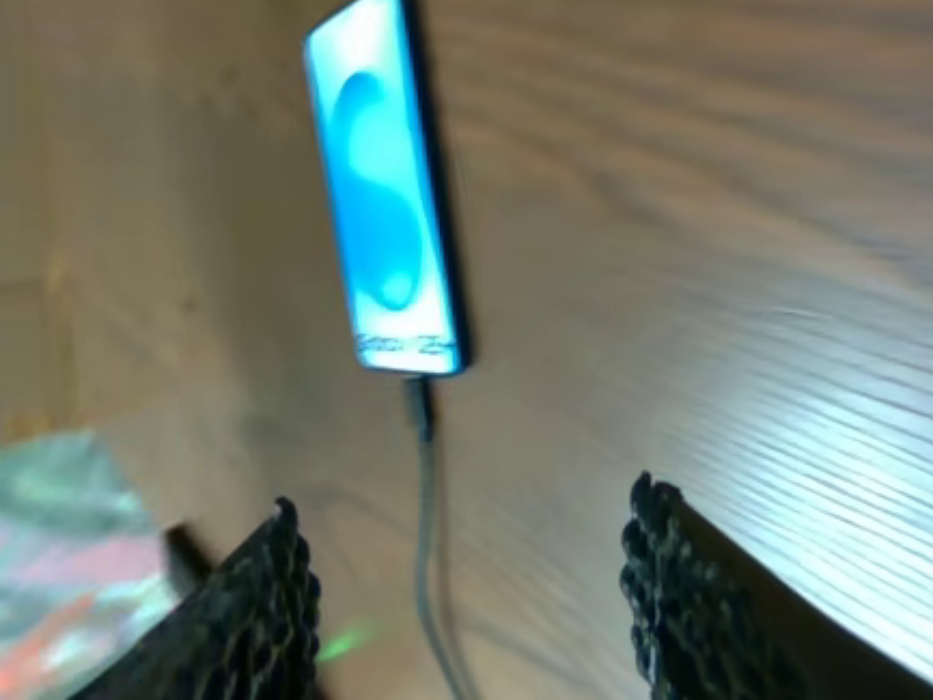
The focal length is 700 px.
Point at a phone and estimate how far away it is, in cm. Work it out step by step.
Location: (369, 87)
Edge pixels: (354, 1), (414, 371)
Apparent size = √((414 − 354)² + (371 − 1)²) = 375 px
Real size ≈ 15.4 cm
Distance from the camera = focal length × real size ÷ apparent size = 700 × 15.4 ÷ 375 = 28.7 cm
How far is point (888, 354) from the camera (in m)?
0.17
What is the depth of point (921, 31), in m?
0.15
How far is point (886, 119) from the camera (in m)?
0.16
